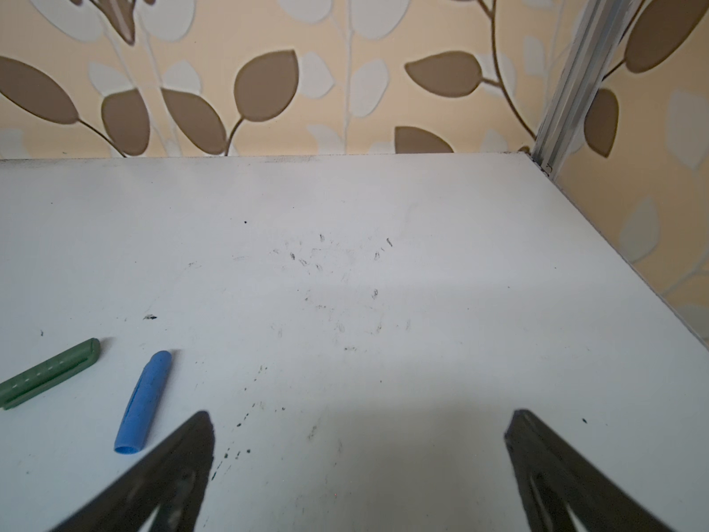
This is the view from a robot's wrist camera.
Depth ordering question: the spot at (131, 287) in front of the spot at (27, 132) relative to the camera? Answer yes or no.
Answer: Yes.
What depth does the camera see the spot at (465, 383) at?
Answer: Roughly 8.0 inches.
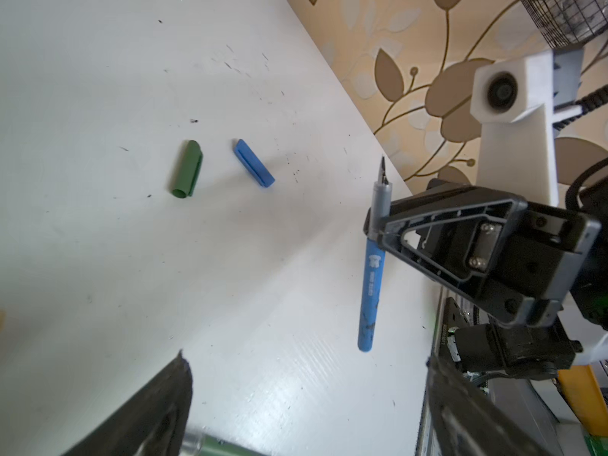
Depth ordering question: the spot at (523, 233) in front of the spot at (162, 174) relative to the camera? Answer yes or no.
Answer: Yes.
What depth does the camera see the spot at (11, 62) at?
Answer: Roughly 7.3 inches.
